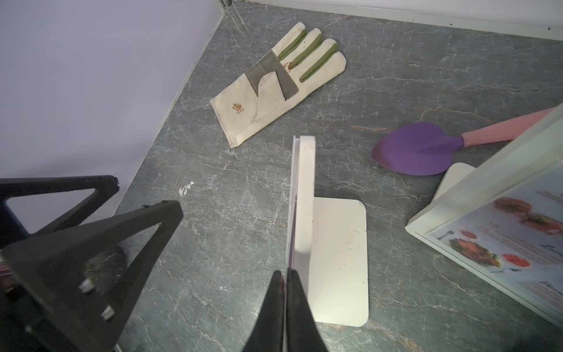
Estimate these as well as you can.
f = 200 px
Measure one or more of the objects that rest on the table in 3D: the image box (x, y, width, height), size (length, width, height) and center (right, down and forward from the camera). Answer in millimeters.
- purple garden trowel: [371, 108, 182, 68], [189, 69, 22], [220, -36, 251] mm

